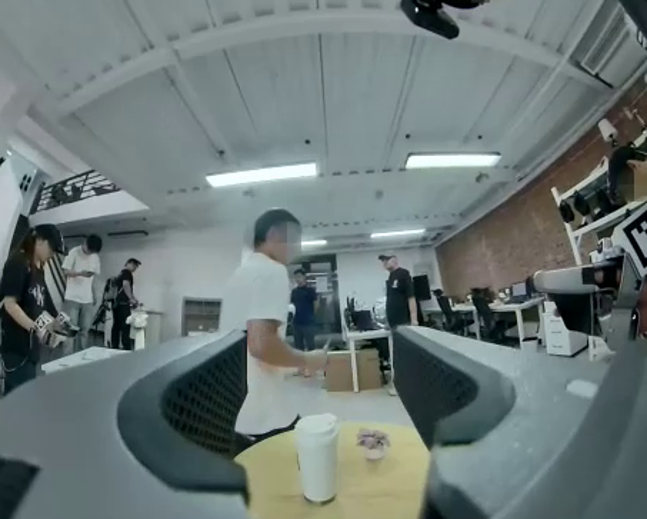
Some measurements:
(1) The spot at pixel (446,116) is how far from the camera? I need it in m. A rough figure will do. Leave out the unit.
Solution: 1.8
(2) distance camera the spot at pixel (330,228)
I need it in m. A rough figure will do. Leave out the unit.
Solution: 4.9
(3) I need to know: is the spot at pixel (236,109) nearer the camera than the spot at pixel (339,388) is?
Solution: yes
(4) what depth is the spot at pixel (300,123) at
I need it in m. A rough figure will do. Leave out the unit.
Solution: 2.0
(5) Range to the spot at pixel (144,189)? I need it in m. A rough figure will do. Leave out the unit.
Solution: 2.6
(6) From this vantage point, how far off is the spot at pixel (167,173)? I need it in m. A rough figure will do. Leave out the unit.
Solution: 2.5
